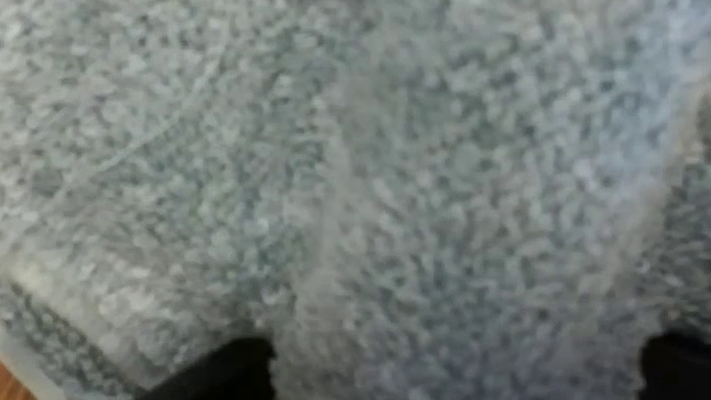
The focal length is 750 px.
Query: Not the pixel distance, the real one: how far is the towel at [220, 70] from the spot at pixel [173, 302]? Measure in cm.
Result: Around 4.0 cm
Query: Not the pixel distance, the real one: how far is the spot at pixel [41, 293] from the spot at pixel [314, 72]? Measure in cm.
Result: Around 5.9 cm
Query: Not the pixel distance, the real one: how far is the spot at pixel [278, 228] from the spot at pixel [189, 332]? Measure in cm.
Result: Around 2.4 cm
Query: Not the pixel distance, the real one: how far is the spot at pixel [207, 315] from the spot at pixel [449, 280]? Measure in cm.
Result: Around 4.1 cm
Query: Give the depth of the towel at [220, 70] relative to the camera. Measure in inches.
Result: Around 4.6 in
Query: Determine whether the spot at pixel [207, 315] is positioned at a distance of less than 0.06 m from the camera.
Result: No
